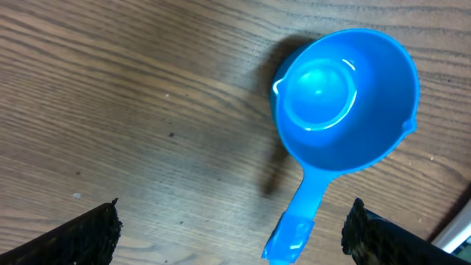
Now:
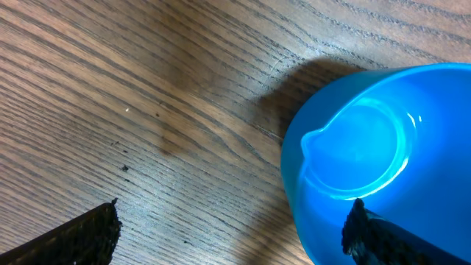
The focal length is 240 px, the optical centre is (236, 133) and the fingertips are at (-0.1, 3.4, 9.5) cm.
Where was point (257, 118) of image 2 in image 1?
[251, 85]
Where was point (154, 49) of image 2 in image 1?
[178, 53]
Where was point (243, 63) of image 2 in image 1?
[235, 51]
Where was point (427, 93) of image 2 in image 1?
[352, 49]
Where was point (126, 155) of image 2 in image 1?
[171, 126]
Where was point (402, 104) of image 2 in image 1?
[344, 58]
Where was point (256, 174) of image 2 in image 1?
[258, 123]
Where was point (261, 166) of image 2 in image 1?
[260, 118]
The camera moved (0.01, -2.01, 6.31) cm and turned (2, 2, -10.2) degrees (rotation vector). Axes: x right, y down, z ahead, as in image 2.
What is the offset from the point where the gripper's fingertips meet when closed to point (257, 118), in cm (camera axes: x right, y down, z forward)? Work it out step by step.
In image 1: (251, 85)
Lens distortion: small
Without the rotation = (251, 85) rotated by (-2, -2, 10.2) degrees = (250, 96)
Parallax in y = 96 - 118 = -22 px
Pixels from centre = 96 - 133 = -37 px
Depth = (focal length * move down - pixels from centre * move ahead) / parallax = (240 * (-2.01) - (-37) * 6.31) / (-22) = (-482.4 - (-233.47)) / (-22) = -248.93 / (-22) = 11.3 cm
Right of the camera = (x - centre x) * depth / focal length = (257 - 236) * 11.3 / 240 = 1.0 cm
Down from the camera = (y - centre y) * depth / focal length = (118 - 133) * 11.3 / 240 = -0.7 cm
From the fingertips = (right, down, depth) - fingertips = (1.0, -0.7, 11.3) - (-0.1, 3.4, 9.5) = (1.1, -4.1, 1.8) cm
If I closed now, would that point be between the fingertips? no
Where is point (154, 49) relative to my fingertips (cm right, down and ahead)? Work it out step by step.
In image 1: (178, 53)
Lens distortion: small
Without the rotation = (178, 53) rotated by (-2, -2, 10.2) degrees = (184, 52)
Parallax in x = 184 - 154 = 30 px
Pixels from centre = 184 - 236 = -52 px
Depth = (focal length * move right - pixels from centre * move ahead) / parallax = (240 * 0.01 - (-52) * 6.31) / 30 = (2.4 - (-328.12)) / 30 = 330.52 / 30 = 11.0 cm
Right of the camera = (x - centre x) * depth / focal length = (154 - 236) * 11.0 / 240 = -3.8 cm
Down from the camera = (y - centre y) * depth / focal length = (49 - 133) * 11.0 / 240 = -3.9 cm
From the fingertips = (right, down, depth) - fingertips = (-3.8, -3.9, 11.0) - (-0.1, 3.4, 9.5) = (-3.7, -7.3, 1.5) cm
If I closed now, would that point be between the fingertips? no
